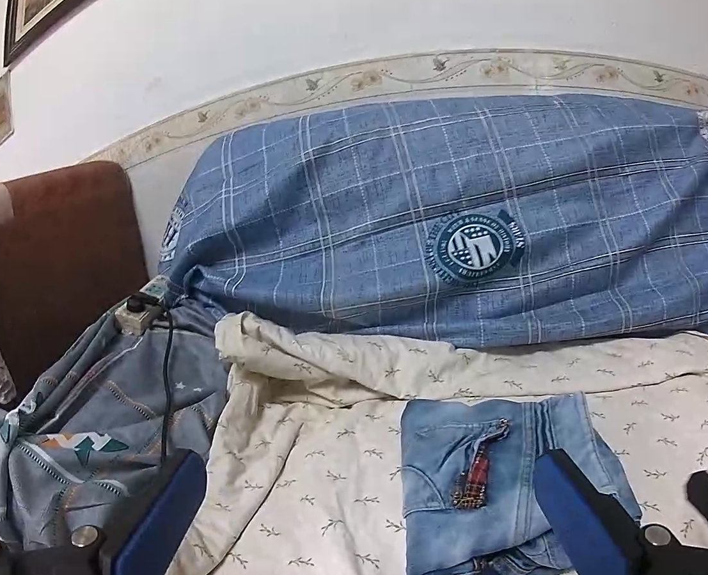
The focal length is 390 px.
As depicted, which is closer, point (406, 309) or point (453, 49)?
point (406, 309)

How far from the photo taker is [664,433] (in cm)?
33.0

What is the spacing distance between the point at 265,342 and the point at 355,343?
13.2 cm

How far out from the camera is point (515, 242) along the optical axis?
57.9 centimetres

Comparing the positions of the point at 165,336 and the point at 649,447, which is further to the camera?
the point at 165,336

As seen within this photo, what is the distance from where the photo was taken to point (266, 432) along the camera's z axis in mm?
489

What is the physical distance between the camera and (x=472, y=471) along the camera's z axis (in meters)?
0.302

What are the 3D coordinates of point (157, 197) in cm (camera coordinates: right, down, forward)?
(-56.2, -27.4, 100.9)

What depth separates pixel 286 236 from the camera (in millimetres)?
675

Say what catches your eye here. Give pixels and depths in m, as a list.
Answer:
- cream sheet (344,540): 0.311 m
- pants (491,496): 0.276 m

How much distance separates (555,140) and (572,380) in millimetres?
404

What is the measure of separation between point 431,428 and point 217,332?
1.033ft

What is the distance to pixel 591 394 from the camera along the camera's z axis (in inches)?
17.38

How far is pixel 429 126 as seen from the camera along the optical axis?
63.0 cm

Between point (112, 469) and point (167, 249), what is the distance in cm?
52.4

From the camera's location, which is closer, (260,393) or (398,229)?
(260,393)

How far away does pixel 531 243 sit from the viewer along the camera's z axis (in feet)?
1.893

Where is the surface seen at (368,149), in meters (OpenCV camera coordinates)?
(0.024, -0.238, 0.642)
